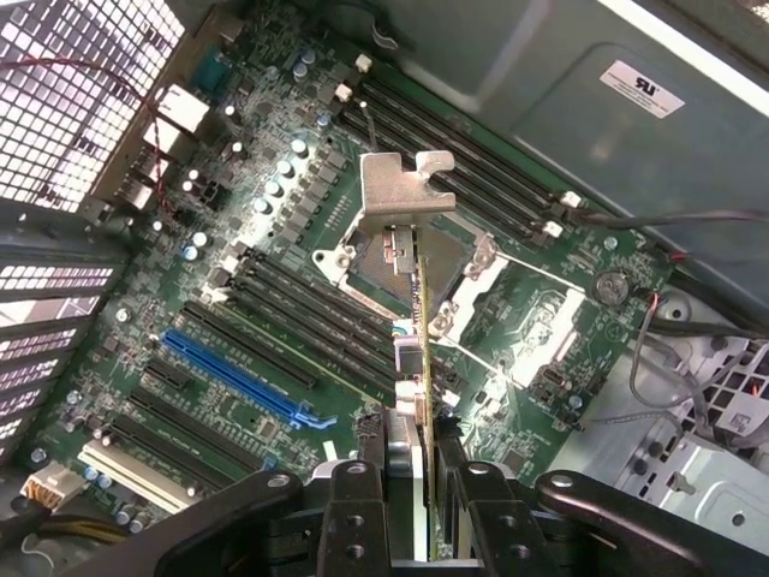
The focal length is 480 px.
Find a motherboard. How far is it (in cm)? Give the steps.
Pixel: (236, 357)
Edge pixels: (129, 219), (552, 459)
Size in pixels = sqrt((552 - 129)^2 + (459 - 219)^2) = 486 px
True size ≈ 29.5 cm
Depth = focal length * true size / size in pixels = 480 * 29.5 / 486 = 29.1 cm
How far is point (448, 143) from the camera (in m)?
0.282
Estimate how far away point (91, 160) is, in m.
0.233
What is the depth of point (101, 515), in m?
0.283
